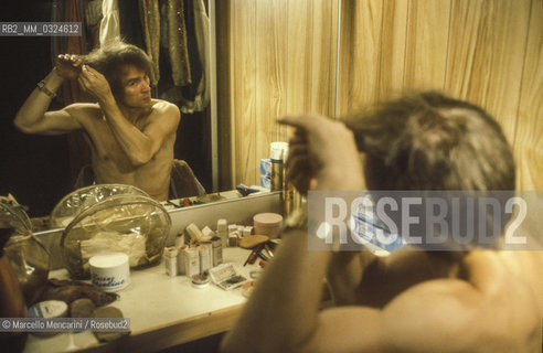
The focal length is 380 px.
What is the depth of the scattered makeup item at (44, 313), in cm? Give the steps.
Endpoints: (28, 313), (68, 313)
Real size ≈ 10.2 cm
Apparent size = 68 − 28 = 40 px
Depth = focal length × real size / apparent size = 380 × 10.2 / 40 = 96.9 cm
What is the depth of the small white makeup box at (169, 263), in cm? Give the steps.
Endpoints: (171, 247), (170, 276)
Real size ≈ 9.7 cm
Apparent size = √((171 − 170)² + (276 − 247)²) = 29 px
Depth = focal length × real size / apparent size = 380 × 9.7 / 29 = 127.1 cm
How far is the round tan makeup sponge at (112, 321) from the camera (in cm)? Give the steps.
Endpoints: (91, 324), (129, 324)
Real size ≈ 9.7 cm
Apparent size = 129 − 91 = 38 px
Depth = focal length × real size / apparent size = 380 × 9.7 / 38 = 97.0 cm
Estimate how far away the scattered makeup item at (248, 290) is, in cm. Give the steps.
Endpoints: (253, 280), (244, 297)
Real size ≈ 5.6 cm
Apparent size = √((253 − 244)² + (297 − 280)²) = 19 px
Depth = focal length × real size / apparent size = 380 × 5.6 / 19 = 112.0 cm
